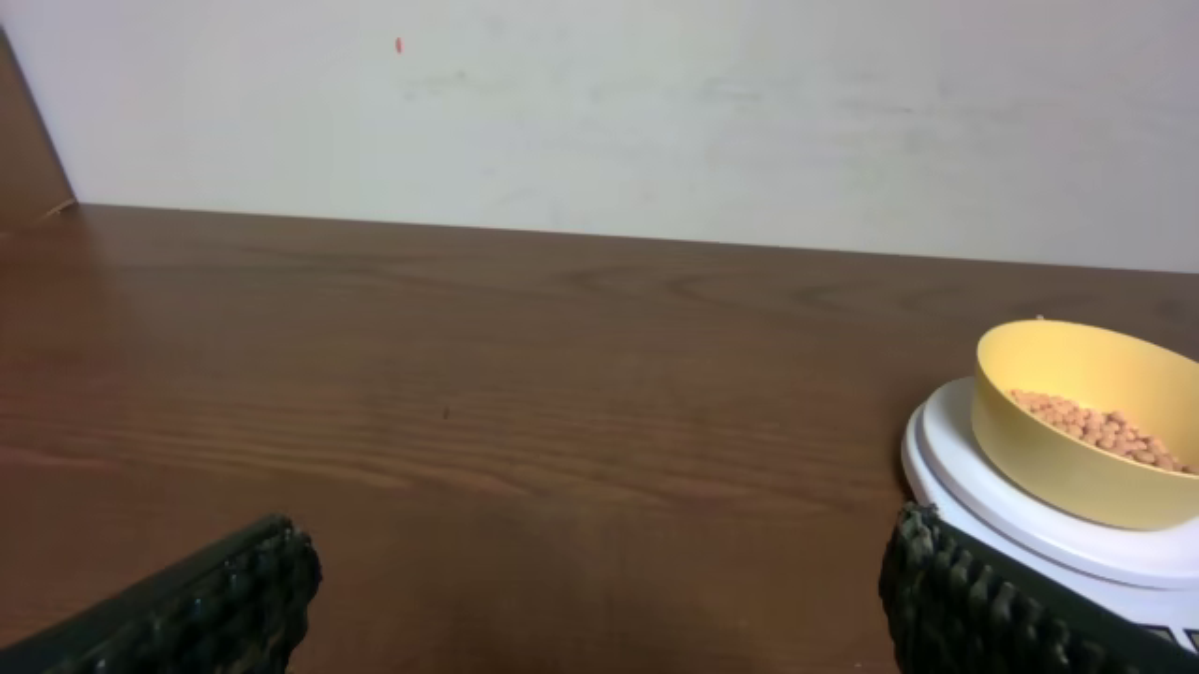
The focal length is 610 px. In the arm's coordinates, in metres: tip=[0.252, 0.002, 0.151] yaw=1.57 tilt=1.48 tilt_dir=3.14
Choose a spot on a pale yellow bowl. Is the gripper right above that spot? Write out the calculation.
Pale yellow bowl: at (1065, 440)
Spot straight below the gripper: below the picture
Error right in the picture ~ 0.199 m
Error up in the picture ~ 0.130 m
Picture right, in the arm's axes = (cos(yaw), sin(yaw)) = (cos(1.57), sin(1.57)) = (0.001, 1.000)
Picture up, in the arm's axes = (-sin(yaw), cos(yaw)) = (-1.000, 0.001)
Move = error right * picture right + error up * picture up = 0.199 * (0.001, 1.000) + 0.130 * (-1.000, 0.001) = (-0.130, 0.199) m
New position = tip + move = (0.252, 0.002) + (-0.130, 0.199) = (0.122, 0.201) m
Length of the move = sqrt((-0.130)**2 + 0.199**2) = 0.238 m
Lined up (within 0.02 m)? 0.238 >= 0.02, so no
